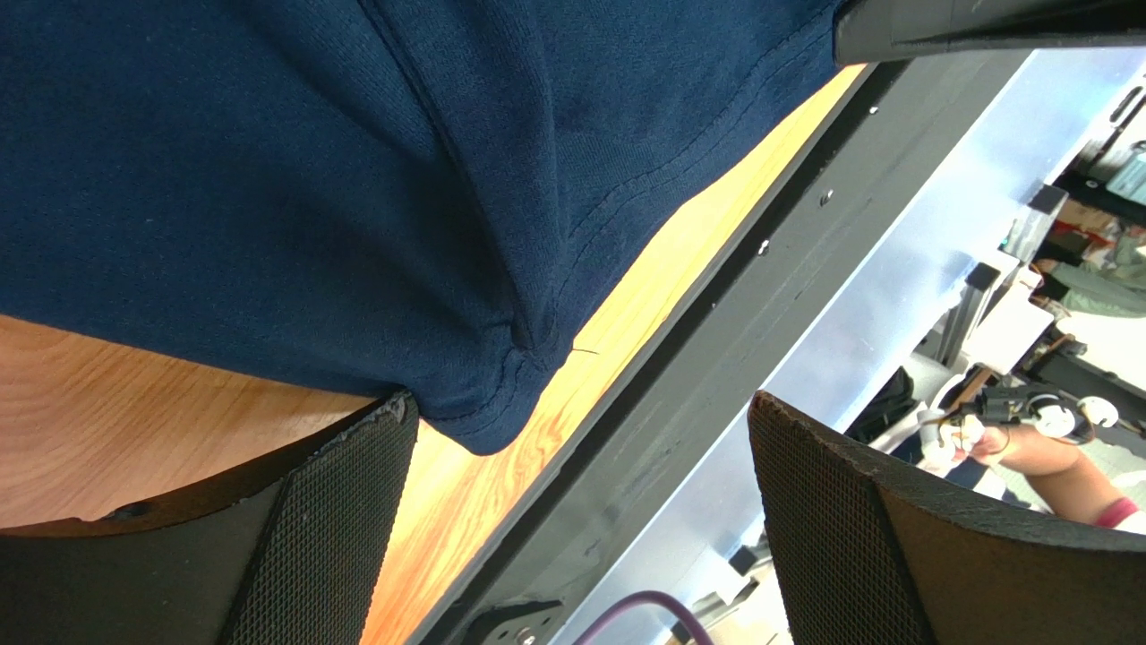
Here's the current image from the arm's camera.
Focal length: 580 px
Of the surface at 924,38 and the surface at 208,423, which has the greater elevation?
surface at 924,38
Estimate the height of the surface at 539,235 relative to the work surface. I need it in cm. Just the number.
1.6
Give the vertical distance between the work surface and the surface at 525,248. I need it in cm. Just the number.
1.6
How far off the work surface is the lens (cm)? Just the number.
9.9
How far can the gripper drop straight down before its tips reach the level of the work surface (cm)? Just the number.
2.9
